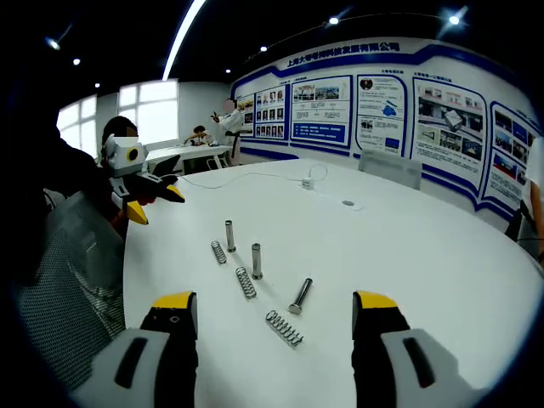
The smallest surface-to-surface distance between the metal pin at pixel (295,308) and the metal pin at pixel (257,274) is 6 centimetres.
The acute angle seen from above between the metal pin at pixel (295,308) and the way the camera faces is 31 deg.
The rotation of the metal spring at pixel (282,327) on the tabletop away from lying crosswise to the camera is 50 deg.
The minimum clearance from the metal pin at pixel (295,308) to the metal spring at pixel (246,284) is 5 centimetres.
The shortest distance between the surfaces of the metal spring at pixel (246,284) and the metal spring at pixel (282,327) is 3 centimetres.
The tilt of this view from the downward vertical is 67 deg.
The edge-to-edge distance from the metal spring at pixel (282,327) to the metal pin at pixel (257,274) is 6 centimetres.
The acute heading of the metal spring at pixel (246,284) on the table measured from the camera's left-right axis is 66 deg.
